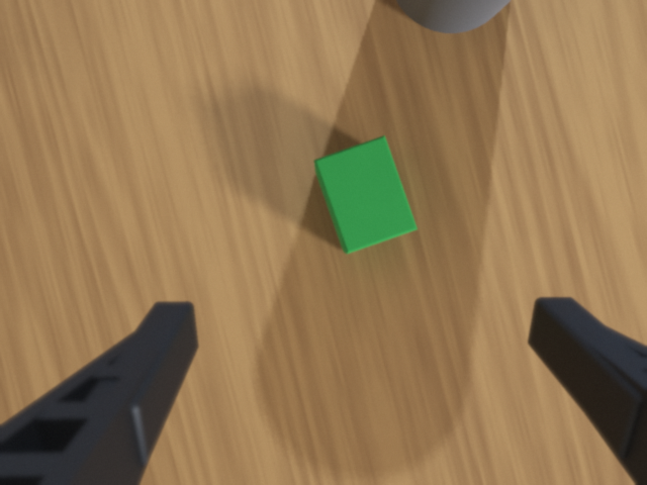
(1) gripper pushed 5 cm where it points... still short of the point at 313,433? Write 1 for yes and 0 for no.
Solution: 1
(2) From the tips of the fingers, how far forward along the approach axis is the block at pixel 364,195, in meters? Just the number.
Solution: 0.078
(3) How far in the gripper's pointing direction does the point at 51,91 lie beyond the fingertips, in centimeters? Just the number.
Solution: 12.6
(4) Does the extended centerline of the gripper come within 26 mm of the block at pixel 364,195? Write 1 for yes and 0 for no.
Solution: 1
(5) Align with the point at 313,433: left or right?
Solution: left
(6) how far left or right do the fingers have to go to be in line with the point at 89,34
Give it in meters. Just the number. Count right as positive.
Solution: -0.109
